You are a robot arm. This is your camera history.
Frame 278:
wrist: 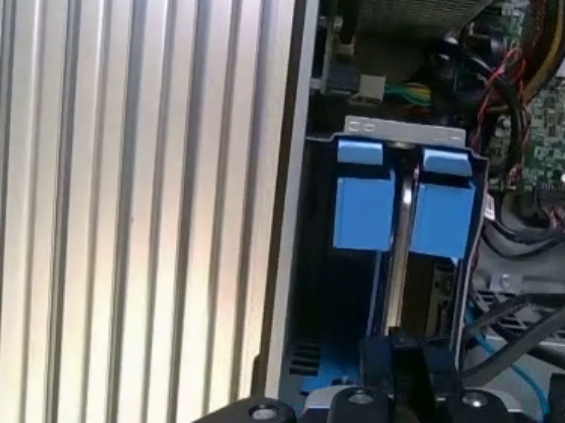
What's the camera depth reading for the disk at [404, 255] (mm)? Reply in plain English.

It's 223 millimetres away.

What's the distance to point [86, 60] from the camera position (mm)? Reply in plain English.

376 millimetres, roughly.

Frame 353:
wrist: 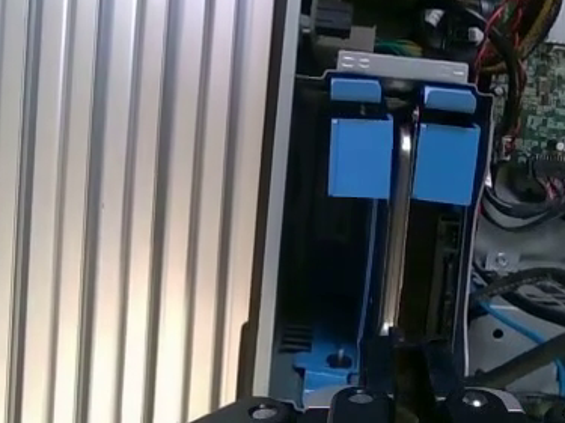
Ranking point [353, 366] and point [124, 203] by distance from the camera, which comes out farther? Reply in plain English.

Point [124, 203] is deeper.

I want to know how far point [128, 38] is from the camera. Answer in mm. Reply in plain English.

About 353 millimetres from the camera.

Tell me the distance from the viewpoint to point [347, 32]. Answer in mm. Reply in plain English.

Its depth is about 212 millimetres.

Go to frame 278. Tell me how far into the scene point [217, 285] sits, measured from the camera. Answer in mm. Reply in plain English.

Somewhere near 389 millimetres.

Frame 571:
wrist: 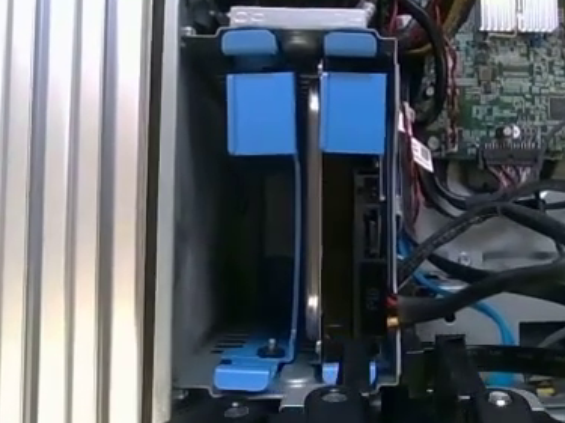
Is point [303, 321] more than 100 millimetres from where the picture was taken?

Yes

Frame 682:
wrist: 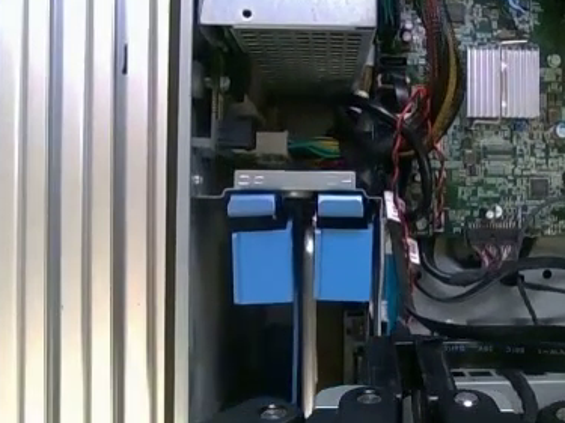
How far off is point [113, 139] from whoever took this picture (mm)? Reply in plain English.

Somewhere near 383 millimetres.

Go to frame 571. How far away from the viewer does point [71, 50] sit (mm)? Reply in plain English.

Looks like 358 millimetres.

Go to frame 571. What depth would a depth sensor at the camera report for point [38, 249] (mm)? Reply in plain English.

That's 353 millimetres.

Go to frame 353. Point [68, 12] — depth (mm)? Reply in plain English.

It's about 352 millimetres away.

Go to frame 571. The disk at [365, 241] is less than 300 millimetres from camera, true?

Yes

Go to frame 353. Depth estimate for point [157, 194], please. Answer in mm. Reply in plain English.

Close to 361 millimetres.

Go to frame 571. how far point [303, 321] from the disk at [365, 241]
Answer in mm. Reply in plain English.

About 46 millimetres apart.

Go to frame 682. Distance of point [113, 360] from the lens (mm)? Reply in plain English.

Maybe 383 millimetres.

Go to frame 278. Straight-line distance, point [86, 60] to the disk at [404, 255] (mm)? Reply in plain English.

I get 250 millimetres.

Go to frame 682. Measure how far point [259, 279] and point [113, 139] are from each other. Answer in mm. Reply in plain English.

They're about 202 millimetres apart.

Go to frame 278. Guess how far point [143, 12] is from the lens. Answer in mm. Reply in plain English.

371 millimetres.

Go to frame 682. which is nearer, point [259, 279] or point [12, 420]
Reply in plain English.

Point [259, 279], it seems.

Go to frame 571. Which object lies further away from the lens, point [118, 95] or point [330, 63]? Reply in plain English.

It's point [118, 95].

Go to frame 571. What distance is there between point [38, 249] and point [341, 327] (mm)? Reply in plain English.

It comes to 224 millimetres.

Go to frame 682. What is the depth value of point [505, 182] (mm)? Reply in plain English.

Its depth is about 345 millimetres.

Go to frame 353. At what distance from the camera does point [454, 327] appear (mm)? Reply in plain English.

Estimated at 206 millimetres.

